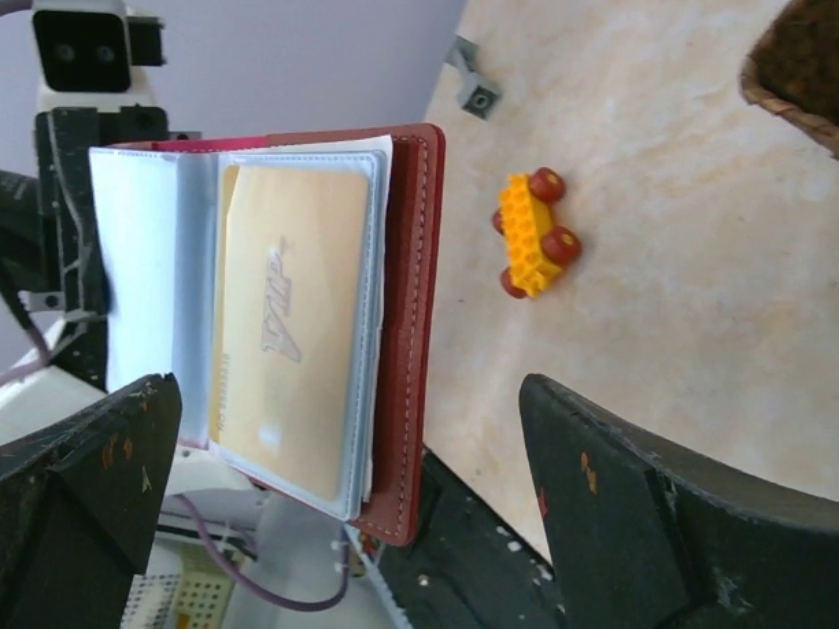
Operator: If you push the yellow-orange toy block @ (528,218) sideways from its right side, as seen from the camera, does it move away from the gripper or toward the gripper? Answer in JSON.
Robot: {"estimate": "toward the gripper"}
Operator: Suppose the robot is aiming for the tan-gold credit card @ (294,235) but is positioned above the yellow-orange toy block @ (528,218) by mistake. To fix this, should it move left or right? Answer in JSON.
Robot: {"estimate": "left"}
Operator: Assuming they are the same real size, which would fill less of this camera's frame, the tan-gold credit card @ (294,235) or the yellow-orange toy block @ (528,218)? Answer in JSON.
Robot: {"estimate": "the yellow-orange toy block"}
